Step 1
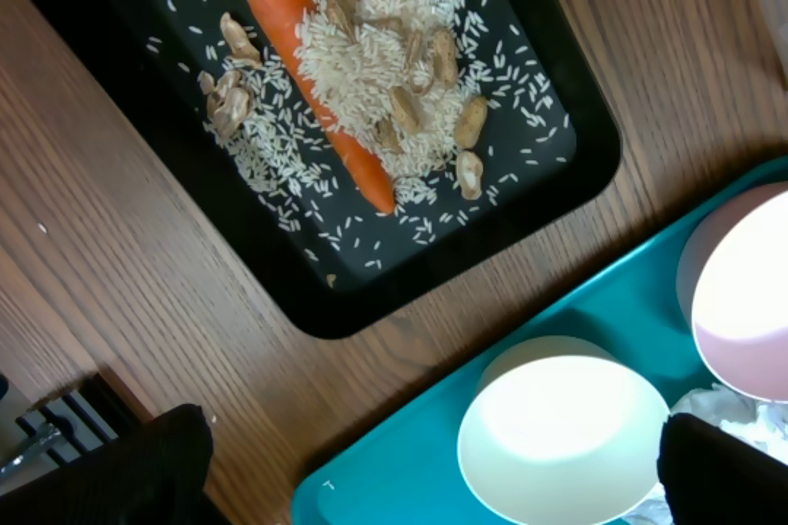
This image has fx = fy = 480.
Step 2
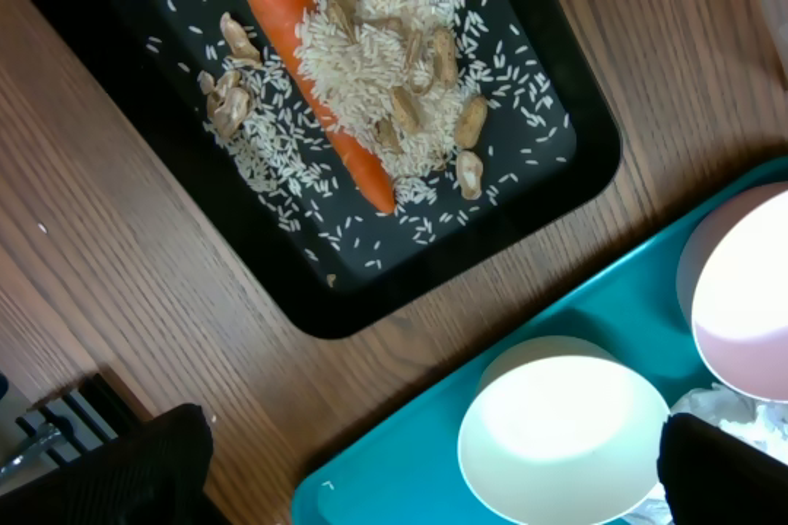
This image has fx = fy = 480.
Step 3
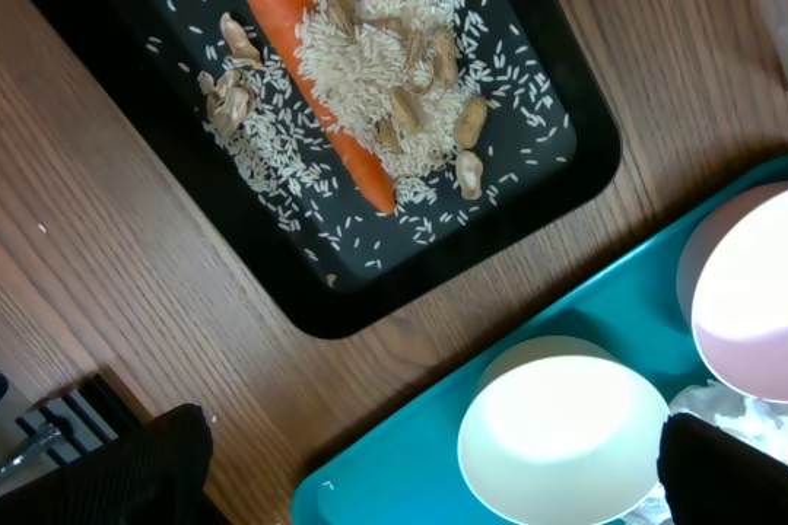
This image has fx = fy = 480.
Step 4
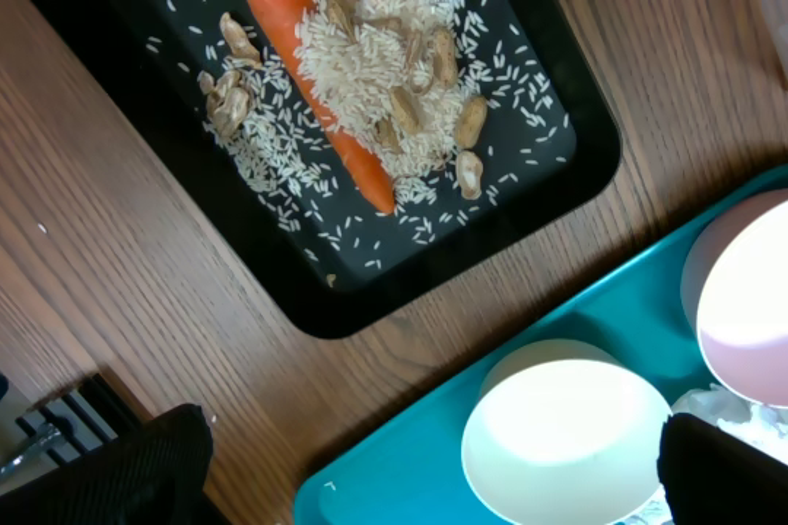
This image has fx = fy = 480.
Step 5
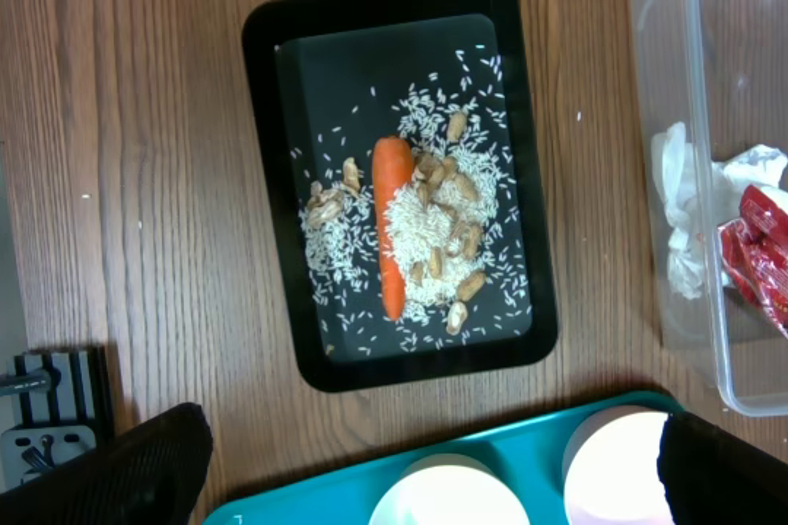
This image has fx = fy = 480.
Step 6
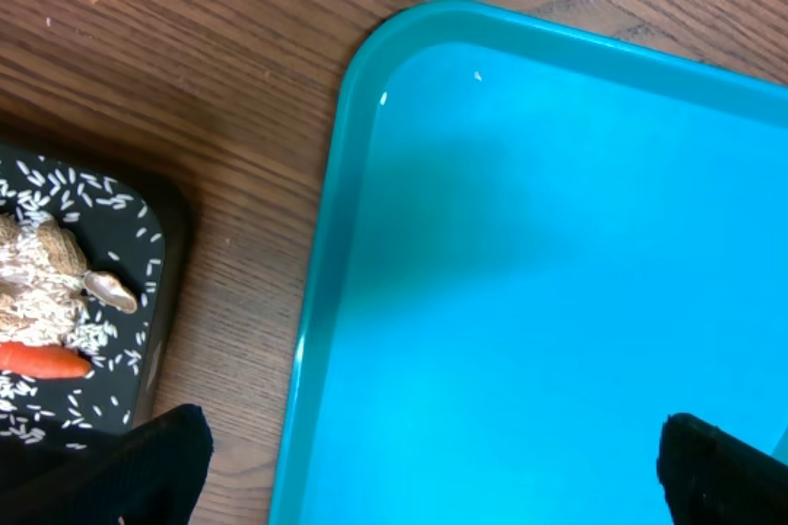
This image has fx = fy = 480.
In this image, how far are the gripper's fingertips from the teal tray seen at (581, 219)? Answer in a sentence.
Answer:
Distance from the claw tips to the teal tray seen at (581, 219) is estimated at 16.3 centimeters.
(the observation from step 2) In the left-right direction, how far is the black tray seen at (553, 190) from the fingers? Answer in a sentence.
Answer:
To be in line with the black tray seen at (553, 190), the fingertips should slide 6.4 centimeters right.
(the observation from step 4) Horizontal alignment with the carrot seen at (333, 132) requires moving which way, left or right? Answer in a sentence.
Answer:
Relative to the gripper, the carrot seen at (333, 132) is on the left.
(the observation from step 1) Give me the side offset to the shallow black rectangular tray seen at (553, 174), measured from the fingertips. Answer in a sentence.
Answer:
The arm's lateral step to align the jaws with the shallow black rectangular tray seen at (553, 174) is 6.4 centimeters right.
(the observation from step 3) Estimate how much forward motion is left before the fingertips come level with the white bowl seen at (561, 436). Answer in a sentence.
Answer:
The remaining forward travel before the fingers are even with the white bowl seen at (561, 436) is 15.8 centimeters.
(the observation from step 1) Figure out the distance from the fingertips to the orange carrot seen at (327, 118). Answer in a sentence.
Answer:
The Euclidean distance from the gripper fingertips to the orange carrot seen at (327, 118) is 17.5 centimeters.
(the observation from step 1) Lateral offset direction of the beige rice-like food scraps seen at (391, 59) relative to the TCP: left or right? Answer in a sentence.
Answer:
Relative to the end effector, the beige rice-like food scraps seen at (391, 59) falls on the left.
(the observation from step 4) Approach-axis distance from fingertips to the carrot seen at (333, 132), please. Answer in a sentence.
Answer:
Projected onto the approach axis, the distance from the fingertips to the carrot seen at (333, 132) comes to 16.3 centimeters.
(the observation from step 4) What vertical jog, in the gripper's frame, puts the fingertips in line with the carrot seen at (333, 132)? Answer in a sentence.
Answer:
In tool coordinates, the vertical delta from the gripper's pointing axis to the carrot seen at (333, 132) is 2.9 centimeters up.
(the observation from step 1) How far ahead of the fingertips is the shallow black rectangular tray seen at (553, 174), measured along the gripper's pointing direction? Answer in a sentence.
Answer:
Moving straight along its axis, the tool tip reaches the level of the shallow black rectangular tray seen at (553, 174) after 18.1 centimeters.
